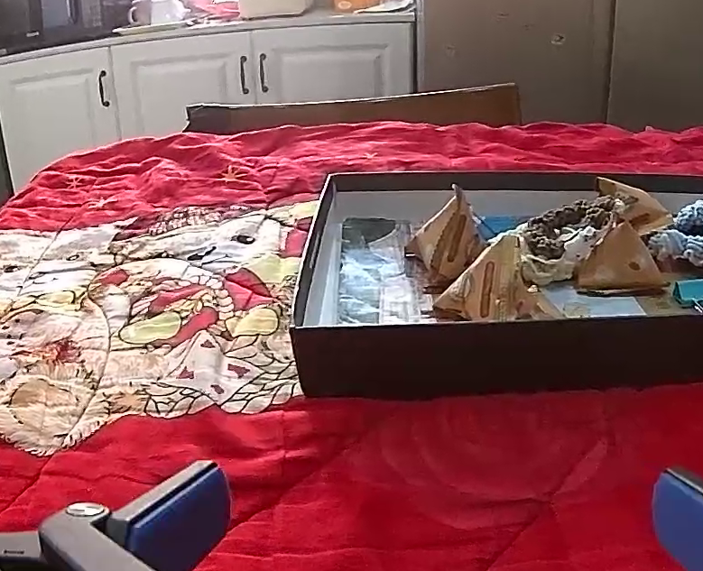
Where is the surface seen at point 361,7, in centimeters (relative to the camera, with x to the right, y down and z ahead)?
(1.1, -82.7, 188.7)

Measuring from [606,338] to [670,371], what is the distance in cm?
4.4

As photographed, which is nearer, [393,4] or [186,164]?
[186,164]

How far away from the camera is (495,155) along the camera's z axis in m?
0.648

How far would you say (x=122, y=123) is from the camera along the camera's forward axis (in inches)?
76.92

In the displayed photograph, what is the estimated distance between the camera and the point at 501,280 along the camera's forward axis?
34.0 centimetres

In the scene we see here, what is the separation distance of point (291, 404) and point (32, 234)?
34.4cm

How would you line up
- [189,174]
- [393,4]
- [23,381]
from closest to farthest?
[23,381], [189,174], [393,4]

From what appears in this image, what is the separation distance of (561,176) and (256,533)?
356 millimetres

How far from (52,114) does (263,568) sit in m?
2.060

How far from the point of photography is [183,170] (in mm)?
640

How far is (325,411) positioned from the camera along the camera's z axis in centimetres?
31.4

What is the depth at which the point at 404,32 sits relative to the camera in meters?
1.793

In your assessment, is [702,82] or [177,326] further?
[702,82]

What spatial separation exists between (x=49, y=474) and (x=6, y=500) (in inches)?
1.01

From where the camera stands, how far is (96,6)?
1.811 meters

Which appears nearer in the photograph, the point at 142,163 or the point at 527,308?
the point at 527,308

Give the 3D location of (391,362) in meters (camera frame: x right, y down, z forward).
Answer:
(0.018, 0.036, 0.315)

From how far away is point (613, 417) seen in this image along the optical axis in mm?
298

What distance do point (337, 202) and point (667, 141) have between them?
1.341ft

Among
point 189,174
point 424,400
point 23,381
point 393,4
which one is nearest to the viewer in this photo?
point 424,400

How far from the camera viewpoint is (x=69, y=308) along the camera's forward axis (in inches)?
16.72

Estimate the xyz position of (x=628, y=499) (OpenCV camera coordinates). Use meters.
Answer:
(0.113, 0.089, 0.250)
